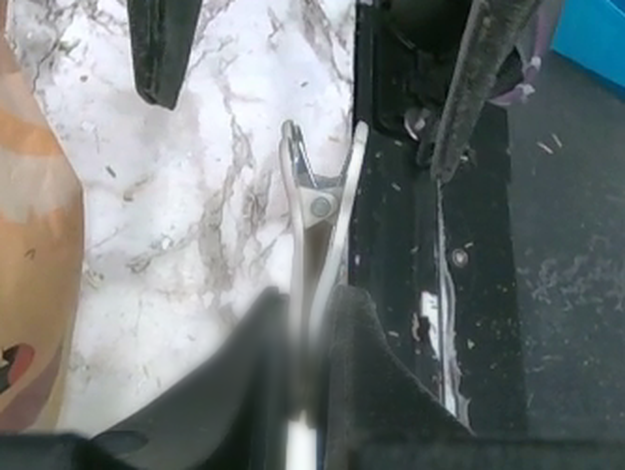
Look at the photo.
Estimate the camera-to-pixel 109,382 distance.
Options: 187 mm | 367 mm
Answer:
367 mm
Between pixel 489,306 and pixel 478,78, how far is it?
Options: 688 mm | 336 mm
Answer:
336 mm
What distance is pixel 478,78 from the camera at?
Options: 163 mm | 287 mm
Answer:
163 mm
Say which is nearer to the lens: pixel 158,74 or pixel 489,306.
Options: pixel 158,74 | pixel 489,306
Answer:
pixel 158,74
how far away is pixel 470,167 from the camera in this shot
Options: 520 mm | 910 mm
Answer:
520 mm
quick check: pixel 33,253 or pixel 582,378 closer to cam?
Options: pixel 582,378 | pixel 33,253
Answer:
pixel 33,253
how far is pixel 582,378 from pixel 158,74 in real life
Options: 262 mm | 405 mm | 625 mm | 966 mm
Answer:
405 mm
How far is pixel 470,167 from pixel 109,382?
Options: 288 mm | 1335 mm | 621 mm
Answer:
288 mm
